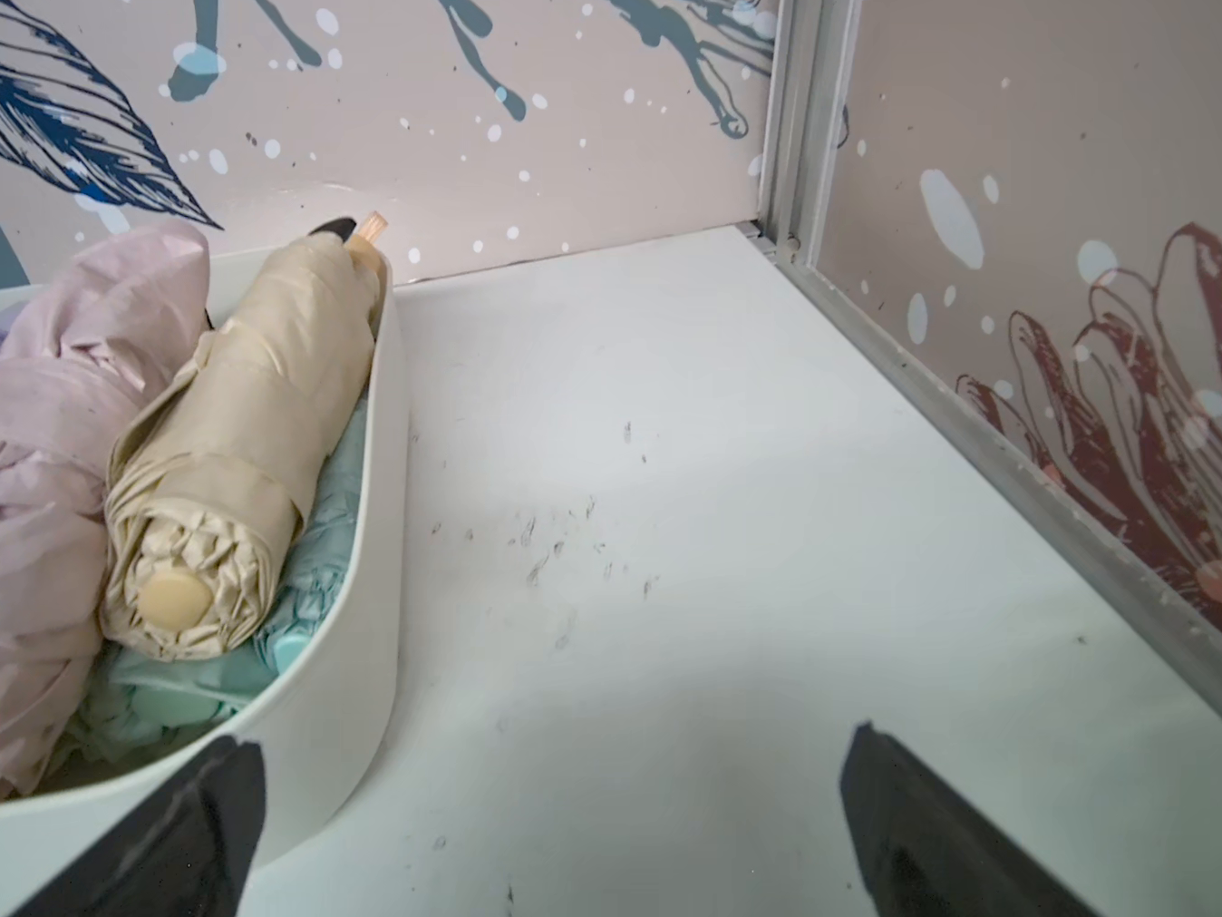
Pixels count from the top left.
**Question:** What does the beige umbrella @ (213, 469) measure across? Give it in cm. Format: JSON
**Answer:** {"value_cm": 4.9}

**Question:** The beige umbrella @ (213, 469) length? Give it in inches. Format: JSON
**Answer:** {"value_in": 5.4}

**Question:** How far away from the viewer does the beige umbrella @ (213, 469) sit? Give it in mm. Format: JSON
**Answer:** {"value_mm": 154}

